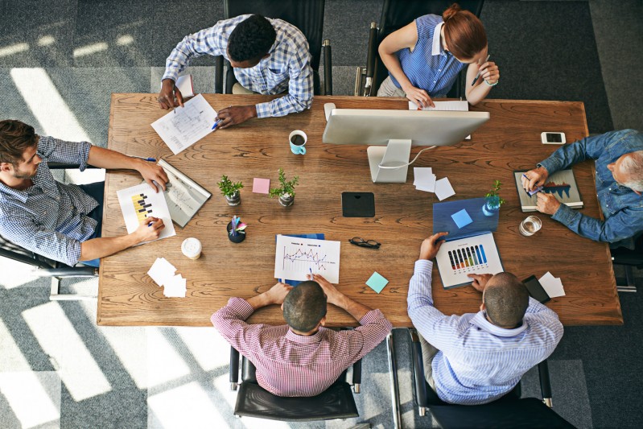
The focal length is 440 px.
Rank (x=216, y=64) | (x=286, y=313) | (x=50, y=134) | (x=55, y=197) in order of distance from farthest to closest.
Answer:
(x=50, y=134) > (x=216, y=64) > (x=55, y=197) > (x=286, y=313)

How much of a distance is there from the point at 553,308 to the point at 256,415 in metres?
1.34

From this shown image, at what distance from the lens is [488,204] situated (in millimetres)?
2020

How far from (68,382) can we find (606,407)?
320cm

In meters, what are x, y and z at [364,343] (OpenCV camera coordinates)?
(0.18, 0.53, 1.83)

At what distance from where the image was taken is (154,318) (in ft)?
6.09

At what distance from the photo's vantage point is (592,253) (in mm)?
2057

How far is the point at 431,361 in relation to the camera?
6.97ft

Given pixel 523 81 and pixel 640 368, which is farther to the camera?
pixel 523 81

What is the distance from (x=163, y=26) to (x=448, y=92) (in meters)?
2.14

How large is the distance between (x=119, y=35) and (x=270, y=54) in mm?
1750

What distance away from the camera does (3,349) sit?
8.61 ft

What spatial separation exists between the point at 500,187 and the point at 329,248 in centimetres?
89

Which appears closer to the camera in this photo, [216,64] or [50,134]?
[216,64]

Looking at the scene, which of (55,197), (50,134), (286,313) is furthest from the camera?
(50,134)

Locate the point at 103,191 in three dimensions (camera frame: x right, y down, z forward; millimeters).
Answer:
(-1157, -120, 2359)

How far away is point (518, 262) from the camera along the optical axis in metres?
2.02

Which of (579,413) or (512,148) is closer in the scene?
(512,148)

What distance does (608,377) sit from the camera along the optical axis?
2.74m

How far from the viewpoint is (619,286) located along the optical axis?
2.72 m

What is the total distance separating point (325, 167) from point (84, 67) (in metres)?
2.15

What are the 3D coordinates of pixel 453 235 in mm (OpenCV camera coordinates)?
(613, 97, 2064)

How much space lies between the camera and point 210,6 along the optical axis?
335 centimetres
